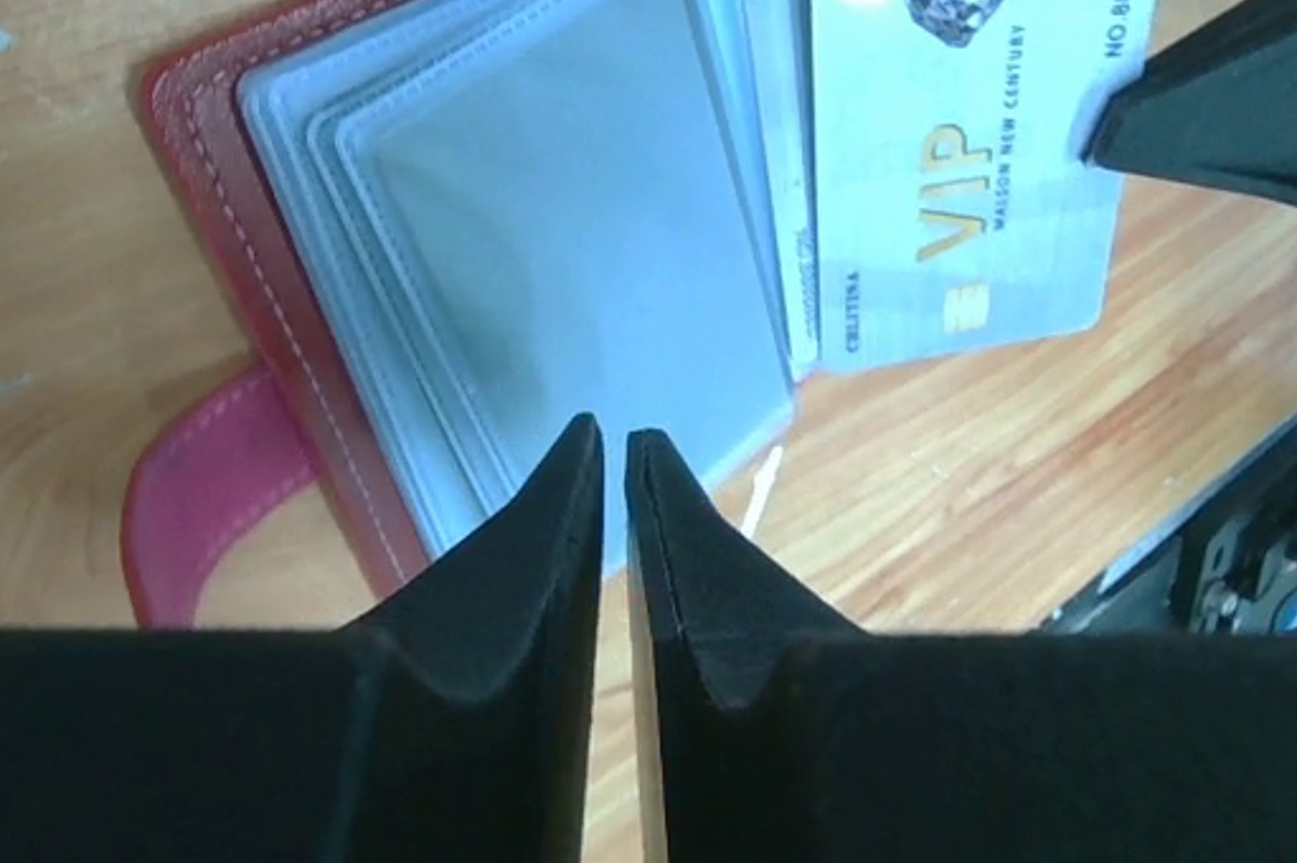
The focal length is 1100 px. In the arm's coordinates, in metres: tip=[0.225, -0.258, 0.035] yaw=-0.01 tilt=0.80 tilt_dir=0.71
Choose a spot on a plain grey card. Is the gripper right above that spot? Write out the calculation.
Plain grey card: pixel (541, 171)
Where the gripper would land: (541, 396)
Offset right in the picture ≈ 0.000 m
Offset up in the picture ≈ 0.034 m
Picture right, in the arm's axes = (cos(yaw), sin(yaw)) = (cos(-0.01), sin(-0.01)) = (1.000, -0.010)
Picture up, in the arm's axes = (-sin(yaw), cos(yaw)) = (0.010, 1.000)
Move = offset right · picture right + offset up · picture up = 0.000 · (1.000, -0.010) + 0.034 · (0.010, 1.000) = (0.000, 0.034) m
Goal = tip + move = (0.225, -0.258) + (0.000, 0.034) = (0.225, -0.224) m
Length of the move = √(0.000² + 0.034²) = 0.034 m
Lined up (within 0.02 m)? 0.034 ≥ 0.02, so no
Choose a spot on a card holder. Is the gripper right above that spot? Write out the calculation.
Card holder: pixel (460, 143)
Where the gripper would land: (541, 396)
Offset right in the picture ≈ -0.012 m
Offset up in the picture ≈ 0.040 m
Picture right, in the arm's axes = (cos(yaw), sin(yaw)) = (cos(-0.01), sin(-0.01)) = (1.000, -0.010)
Picture up, in the arm's axes = (-sin(yaw), cos(yaw)) = (0.010, 1.000)
Move = offset right · picture right + offset up · picture up = -0.012 · (1.000, -0.010) + 0.040 · (0.010, 1.000) = (-0.012, 0.040) m
Goal = tip + move = (0.225, -0.258) + (-0.012, 0.040) = (0.213, -0.218) m
Length of the move = √((-0.012)² + 0.040²) = 0.042 m
Lined up (within 0.02 m)? 0.042 ≥ 0.02, so no
